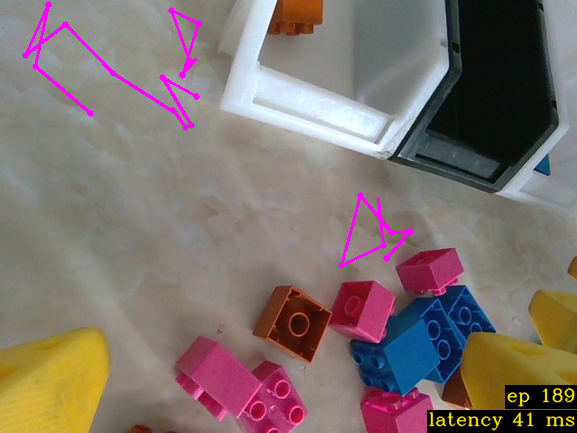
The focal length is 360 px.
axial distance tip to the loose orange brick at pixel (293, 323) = 8.7 cm
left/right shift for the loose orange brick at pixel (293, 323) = 0.5 cm to the right
